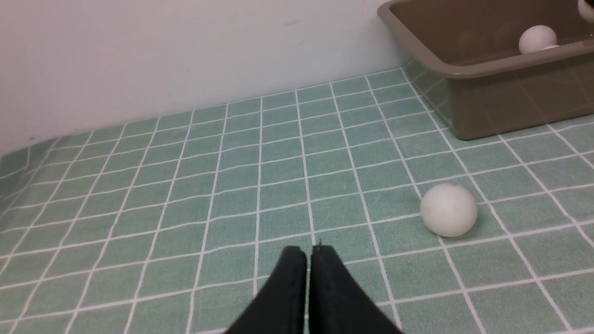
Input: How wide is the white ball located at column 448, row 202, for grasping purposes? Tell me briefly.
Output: About 3.9 cm, judging by the image.
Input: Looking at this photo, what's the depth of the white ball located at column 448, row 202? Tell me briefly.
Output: Roughly 30.4 cm from the viewpoint.
